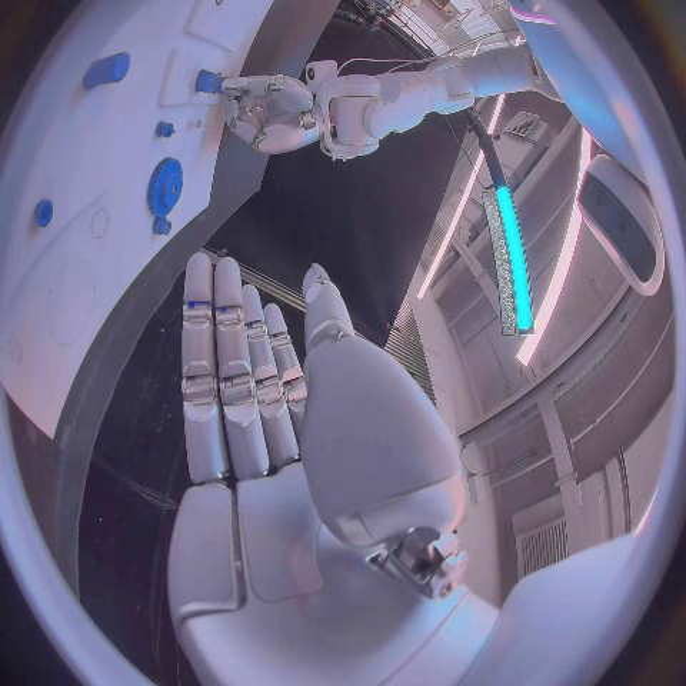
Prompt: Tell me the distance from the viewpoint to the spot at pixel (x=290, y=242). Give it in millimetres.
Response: 1104mm

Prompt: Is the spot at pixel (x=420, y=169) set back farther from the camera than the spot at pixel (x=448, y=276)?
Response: No

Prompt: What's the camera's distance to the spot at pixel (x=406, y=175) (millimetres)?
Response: 1057mm

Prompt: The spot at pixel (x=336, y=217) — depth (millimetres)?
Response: 1109mm

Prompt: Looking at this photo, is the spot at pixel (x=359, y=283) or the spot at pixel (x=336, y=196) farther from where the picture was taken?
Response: The spot at pixel (x=359, y=283)

